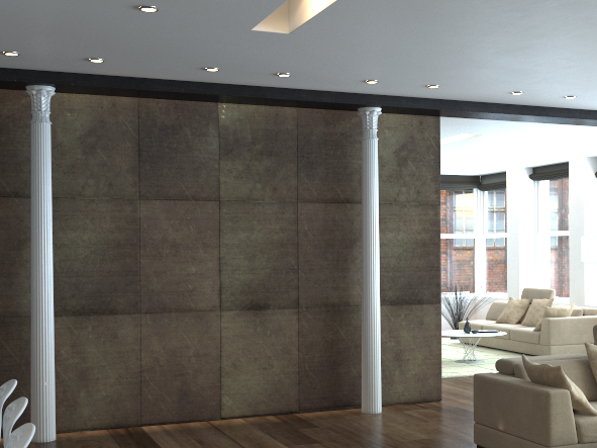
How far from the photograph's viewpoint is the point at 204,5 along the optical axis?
17.8 feet

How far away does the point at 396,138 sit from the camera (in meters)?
8.91

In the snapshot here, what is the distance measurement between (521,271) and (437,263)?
6895 mm

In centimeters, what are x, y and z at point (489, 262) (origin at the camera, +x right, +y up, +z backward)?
(367, -74, -1700)

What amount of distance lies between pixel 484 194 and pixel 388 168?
882 cm

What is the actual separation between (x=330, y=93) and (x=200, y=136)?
124 cm

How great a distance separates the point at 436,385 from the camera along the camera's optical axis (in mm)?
8977

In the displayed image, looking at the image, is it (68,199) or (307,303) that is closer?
(68,199)

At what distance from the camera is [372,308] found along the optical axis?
843 cm

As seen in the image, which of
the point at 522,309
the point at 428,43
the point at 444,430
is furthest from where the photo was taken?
the point at 522,309

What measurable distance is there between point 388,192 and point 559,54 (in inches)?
105

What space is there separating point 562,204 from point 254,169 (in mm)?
8089

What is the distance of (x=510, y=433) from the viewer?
6269 mm

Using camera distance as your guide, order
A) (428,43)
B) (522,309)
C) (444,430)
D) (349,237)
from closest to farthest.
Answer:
(428,43)
(444,430)
(349,237)
(522,309)

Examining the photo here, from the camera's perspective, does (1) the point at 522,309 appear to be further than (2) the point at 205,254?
Yes

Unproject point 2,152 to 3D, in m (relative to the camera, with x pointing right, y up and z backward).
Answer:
(-2.45, 0.59, -7.71)

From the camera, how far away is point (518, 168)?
15.5 metres

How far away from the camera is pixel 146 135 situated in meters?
8.10

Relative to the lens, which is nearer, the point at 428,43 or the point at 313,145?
the point at 428,43

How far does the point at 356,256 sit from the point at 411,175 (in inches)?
39.9

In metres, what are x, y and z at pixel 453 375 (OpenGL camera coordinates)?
(1.87, -1.84, -10.68)

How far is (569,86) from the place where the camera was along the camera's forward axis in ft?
25.9

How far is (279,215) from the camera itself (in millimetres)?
8482
